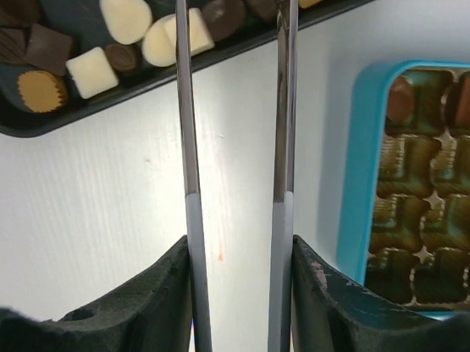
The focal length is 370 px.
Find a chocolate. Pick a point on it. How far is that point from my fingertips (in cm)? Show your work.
Where the fingertips would meet: pixel (241, 241), depth ≈ 14.9 cm
Chocolate: pixel (223, 11), depth ≈ 24.0 cm
Ahead = object depth - fingertip depth = 24.0 - 14.9 = 9.1 cm
Right of the fingertips ≈ -1.3 cm
Down from the fingertips ≈ -14.0 cm
Distance = √(ahead² + right² + down²) = √(9.1² + (-1.3)² + (-14.0)²) = 16.7 cm
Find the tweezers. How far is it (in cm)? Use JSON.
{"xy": [281, 239], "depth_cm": 12.0}
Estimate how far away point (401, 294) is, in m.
0.281
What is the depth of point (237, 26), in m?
0.243
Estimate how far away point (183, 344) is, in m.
0.106
